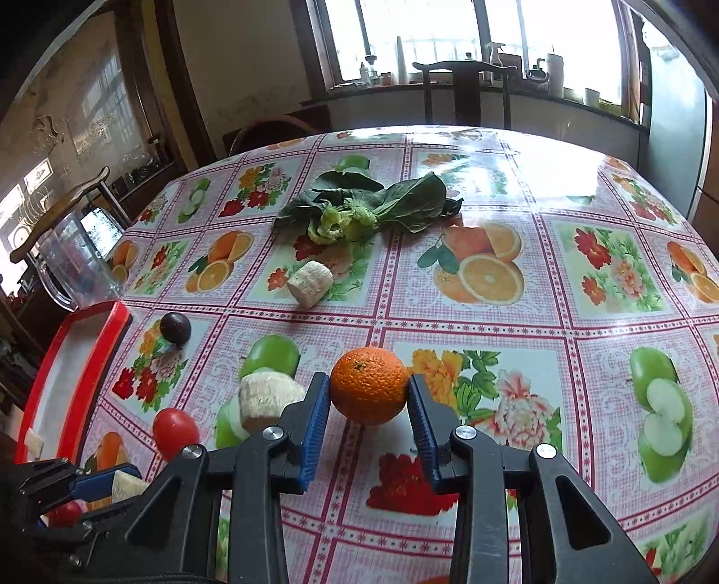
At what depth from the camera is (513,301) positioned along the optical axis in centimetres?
16.2

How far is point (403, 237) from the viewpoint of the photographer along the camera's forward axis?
21.9 cm

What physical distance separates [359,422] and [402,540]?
0.199 feet

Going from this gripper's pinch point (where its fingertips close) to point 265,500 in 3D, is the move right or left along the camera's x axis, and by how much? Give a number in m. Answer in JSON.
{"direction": "left", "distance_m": 0.025}

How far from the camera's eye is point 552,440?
104 mm

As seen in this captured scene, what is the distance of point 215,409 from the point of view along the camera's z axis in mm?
149

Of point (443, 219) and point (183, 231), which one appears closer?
point (443, 219)

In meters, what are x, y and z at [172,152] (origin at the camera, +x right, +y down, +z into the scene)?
(-1.084, -0.878, 1.085)

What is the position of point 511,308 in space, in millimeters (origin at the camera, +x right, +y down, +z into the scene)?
(93, 0, 160)

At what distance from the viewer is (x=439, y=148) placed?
11.17 inches

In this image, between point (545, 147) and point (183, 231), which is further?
point (183, 231)

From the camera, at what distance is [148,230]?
332 millimetres

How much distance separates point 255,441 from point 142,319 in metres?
0.264

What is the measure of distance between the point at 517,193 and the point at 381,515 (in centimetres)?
27.5

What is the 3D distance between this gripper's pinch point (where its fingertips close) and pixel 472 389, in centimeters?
5.5

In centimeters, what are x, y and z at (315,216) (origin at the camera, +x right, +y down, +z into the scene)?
(-4.5, -8.3, 23.7)

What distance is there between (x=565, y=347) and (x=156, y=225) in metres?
0.526

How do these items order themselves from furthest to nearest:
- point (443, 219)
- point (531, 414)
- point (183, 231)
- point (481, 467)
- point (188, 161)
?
point (188, 161) → point (183, 231) → point (443, 219) → point (531, 414) → point (481, 467)

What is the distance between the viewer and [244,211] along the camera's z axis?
11.73 inches

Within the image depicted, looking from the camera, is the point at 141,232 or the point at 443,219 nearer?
the point at 443,219

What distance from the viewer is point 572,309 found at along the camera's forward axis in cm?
14.7

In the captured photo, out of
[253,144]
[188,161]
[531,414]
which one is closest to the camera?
[531,414]

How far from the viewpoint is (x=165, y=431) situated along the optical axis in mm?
111

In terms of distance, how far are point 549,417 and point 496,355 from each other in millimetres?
48

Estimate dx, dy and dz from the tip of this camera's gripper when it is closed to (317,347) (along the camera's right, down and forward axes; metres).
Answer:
(-0.031, -0.013, 0.040)

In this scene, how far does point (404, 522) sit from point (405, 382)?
0.219 ft

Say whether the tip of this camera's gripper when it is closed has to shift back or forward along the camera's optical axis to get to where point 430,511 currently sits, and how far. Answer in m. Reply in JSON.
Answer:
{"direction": "back", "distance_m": 0.032}
